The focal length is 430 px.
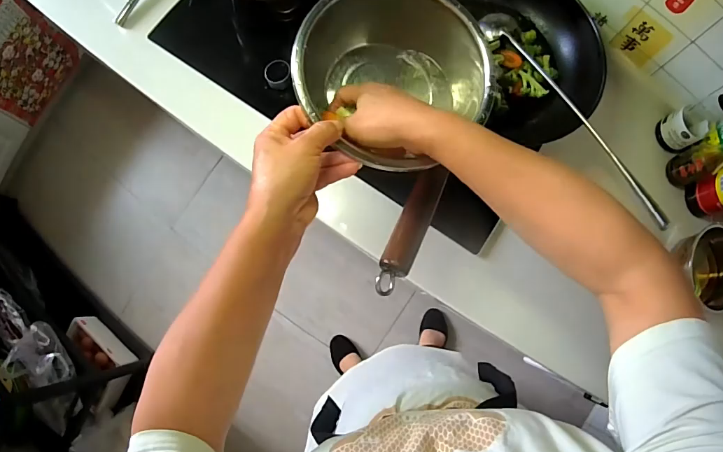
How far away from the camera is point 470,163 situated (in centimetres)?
32.7

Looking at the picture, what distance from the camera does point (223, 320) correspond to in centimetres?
30.6

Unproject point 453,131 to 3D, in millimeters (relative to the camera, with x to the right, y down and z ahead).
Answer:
(71, -74, 327)

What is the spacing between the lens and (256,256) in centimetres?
31.5

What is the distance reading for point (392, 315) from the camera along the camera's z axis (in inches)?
51.39

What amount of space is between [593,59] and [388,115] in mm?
389

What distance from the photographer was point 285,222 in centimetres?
32.8

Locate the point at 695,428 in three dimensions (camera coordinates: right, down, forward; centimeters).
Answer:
(18.4, 11.8, 16.7)

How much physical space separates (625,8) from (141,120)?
4.648ft

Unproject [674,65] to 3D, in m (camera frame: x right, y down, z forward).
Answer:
(0.722, -0.373, 0.755)

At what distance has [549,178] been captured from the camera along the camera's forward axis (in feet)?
0.954

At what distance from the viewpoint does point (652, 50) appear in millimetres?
567

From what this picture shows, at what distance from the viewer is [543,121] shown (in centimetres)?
57.9

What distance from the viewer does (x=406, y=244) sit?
427mm
